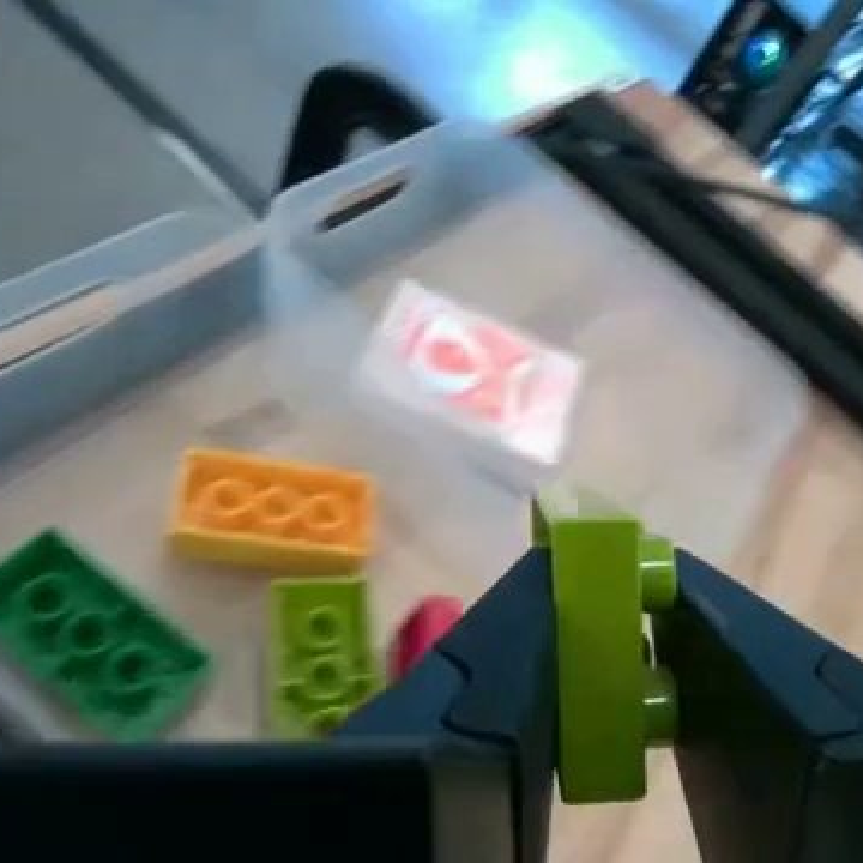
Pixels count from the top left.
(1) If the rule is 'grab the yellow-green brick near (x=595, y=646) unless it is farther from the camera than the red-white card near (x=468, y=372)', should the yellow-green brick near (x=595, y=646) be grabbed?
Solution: yes
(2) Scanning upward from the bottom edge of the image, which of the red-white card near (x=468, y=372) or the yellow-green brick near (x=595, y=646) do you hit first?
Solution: the yellow-green brick
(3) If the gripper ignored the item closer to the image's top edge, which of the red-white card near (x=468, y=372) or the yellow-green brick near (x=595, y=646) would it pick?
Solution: the yellow-green brick
